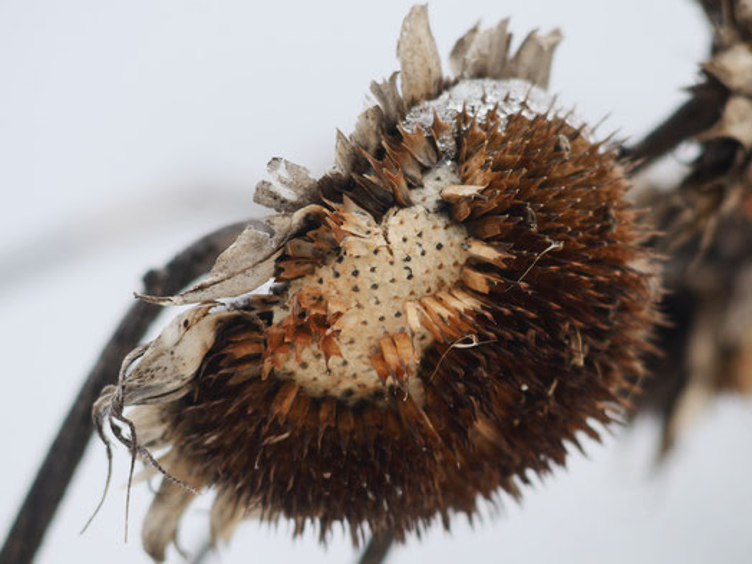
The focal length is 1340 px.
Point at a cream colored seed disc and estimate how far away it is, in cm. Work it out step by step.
Location: (378, 297)
Endpoints: (309, 392), (441, 213)
Apparent span = √((441 − 309)² + (392 − 213)²) = 222 px
True span ≈ 3.0 cm
Distance = focal length × true span / apparent span = 1340 × 3.0 / 222 = 18.1 cm
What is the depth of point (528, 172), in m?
0.187
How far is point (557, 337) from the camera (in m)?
0.191
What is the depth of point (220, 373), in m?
0.183
